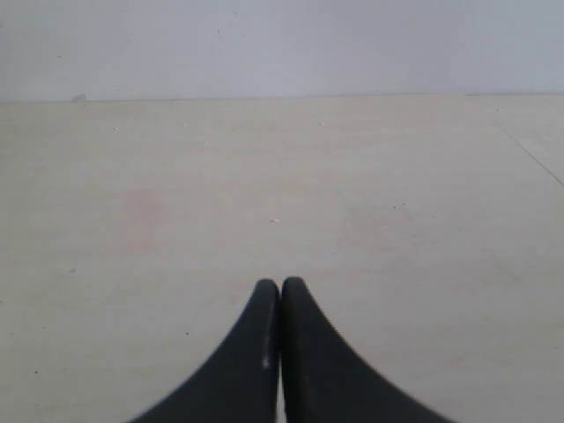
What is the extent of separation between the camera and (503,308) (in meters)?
0.348

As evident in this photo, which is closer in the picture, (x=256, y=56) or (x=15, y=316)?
(x=15, y=316)

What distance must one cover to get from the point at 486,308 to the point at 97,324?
30.3 centimetres

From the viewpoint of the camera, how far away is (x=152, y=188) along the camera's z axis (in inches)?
18.91

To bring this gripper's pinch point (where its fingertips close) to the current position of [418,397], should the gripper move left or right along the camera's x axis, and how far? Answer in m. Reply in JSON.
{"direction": "right", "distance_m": 0.091}

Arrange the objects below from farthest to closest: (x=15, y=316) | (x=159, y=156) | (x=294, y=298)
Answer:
(x=159, y=156)
(x=15, y=316)
(x=294, y=298)

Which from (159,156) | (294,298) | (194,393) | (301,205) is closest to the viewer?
(194,393)

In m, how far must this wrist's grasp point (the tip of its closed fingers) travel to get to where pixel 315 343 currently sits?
0.038

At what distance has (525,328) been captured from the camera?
33.3cm

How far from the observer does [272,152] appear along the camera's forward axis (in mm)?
547

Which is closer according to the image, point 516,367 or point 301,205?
point 516,367

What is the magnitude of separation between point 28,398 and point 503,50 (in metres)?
0.703

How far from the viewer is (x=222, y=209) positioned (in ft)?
1.477

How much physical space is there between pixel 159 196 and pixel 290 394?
0.399 m

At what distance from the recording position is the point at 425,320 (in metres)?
0.338

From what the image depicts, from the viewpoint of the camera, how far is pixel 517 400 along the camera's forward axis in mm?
287

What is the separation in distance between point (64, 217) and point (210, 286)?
0.597ft

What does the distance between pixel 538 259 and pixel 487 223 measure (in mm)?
57

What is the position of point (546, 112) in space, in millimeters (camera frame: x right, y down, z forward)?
(395, -120, 652)

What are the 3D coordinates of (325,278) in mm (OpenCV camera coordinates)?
(38, 73, 372)

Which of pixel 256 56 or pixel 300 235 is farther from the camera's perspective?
pixel 256 56

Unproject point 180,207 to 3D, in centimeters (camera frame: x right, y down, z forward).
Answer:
(-10.4, 1.5, 45.1)

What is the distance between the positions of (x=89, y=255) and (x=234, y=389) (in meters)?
0.367

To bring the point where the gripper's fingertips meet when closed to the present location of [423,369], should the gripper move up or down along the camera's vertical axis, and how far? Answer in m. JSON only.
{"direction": "down", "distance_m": 0.091}

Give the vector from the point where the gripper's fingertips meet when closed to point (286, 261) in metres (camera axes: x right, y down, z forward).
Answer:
(0.006, 0.029, 0.268)

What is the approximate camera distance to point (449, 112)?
648 mm

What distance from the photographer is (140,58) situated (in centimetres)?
62.9
